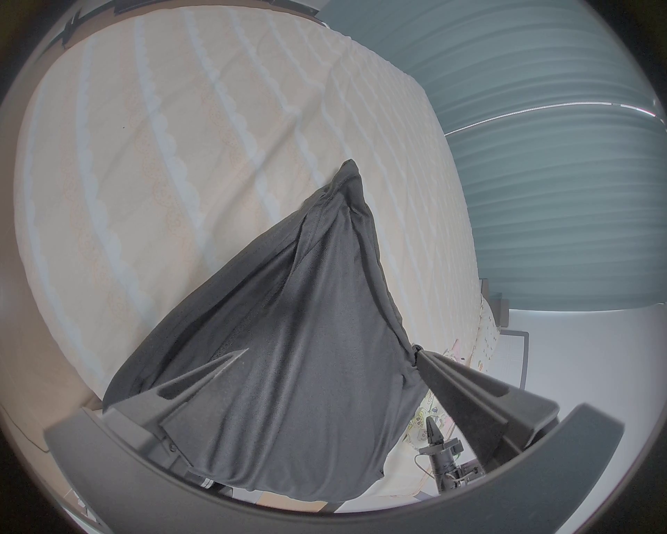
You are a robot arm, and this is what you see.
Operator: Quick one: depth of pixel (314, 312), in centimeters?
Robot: 19.3 centimeters.
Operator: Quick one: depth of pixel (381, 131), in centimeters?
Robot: 31.5 centimeters.
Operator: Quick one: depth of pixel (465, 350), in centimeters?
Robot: 80.3 centimeters.
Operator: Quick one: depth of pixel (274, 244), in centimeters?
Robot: 16.7 centimeters.
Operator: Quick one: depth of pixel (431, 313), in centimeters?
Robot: 43.4 centimeters.
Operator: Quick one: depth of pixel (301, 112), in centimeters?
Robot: 19.0 centimeters.
